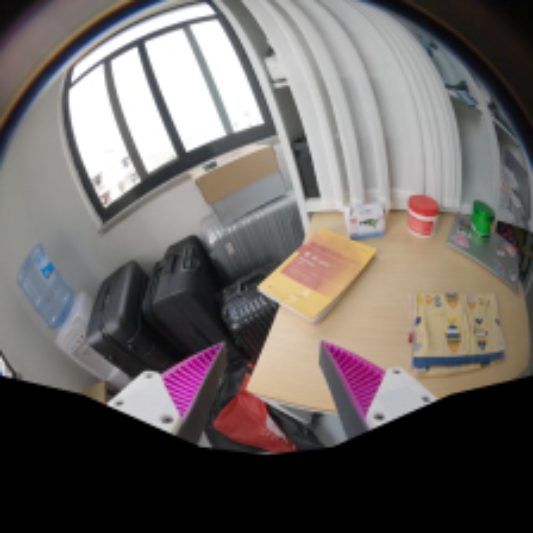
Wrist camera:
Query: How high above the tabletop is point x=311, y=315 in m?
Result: about 0.030m
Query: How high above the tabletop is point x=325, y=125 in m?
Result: about 0.285m
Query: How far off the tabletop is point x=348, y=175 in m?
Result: about 0.142m
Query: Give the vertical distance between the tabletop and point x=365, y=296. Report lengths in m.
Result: about 0.000m
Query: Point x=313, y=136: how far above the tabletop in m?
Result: about 0.259m
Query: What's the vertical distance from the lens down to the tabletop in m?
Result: about 0.334m
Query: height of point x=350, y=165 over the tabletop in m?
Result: about 0.171m
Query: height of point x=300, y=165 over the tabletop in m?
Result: about 0.165m
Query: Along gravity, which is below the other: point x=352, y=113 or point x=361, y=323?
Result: point x=361, y=323
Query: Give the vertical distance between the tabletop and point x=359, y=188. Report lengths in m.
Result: about 0.105m
